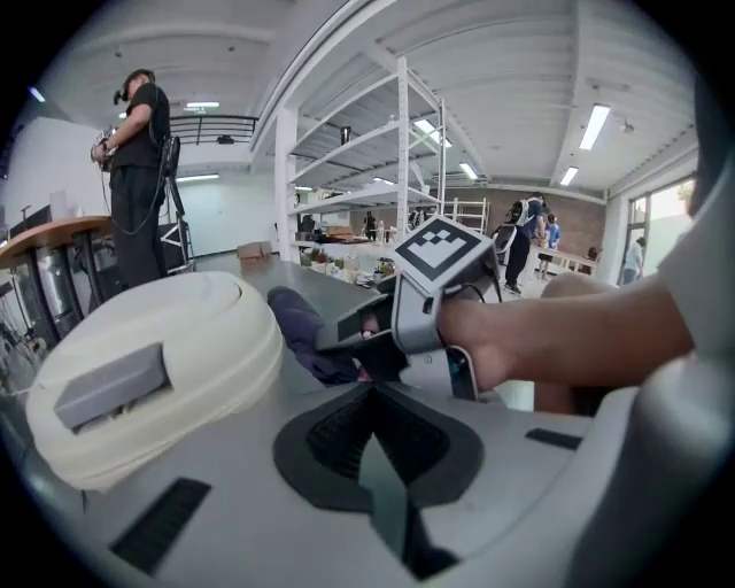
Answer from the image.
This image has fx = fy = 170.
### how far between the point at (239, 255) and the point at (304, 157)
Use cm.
180.1 cm

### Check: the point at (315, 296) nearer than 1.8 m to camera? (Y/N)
Y

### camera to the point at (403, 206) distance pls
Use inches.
38.3 in

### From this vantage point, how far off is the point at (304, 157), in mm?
2046 mm

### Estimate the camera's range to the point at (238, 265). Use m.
2.309 m

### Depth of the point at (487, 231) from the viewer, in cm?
484.3 cm

